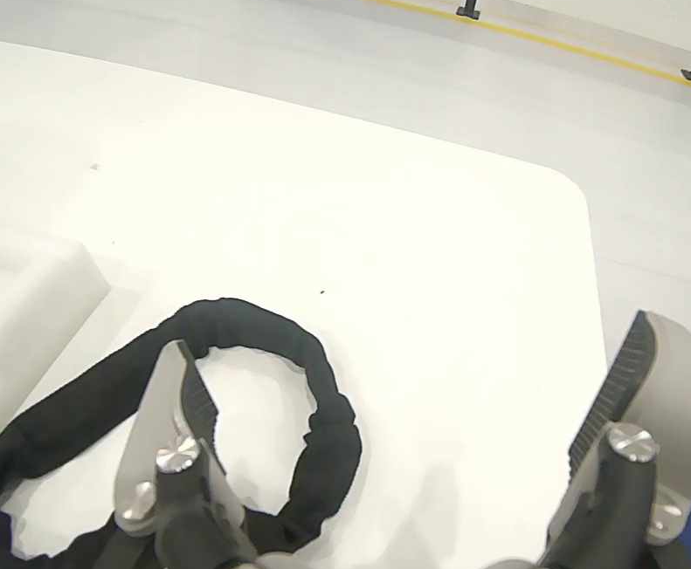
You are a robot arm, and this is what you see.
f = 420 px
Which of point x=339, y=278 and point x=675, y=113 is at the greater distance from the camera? point x=675, y=113
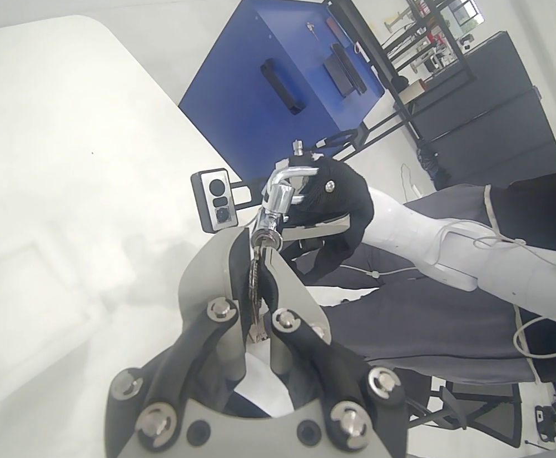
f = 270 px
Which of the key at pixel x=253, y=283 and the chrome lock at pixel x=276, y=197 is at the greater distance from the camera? the chrome lock
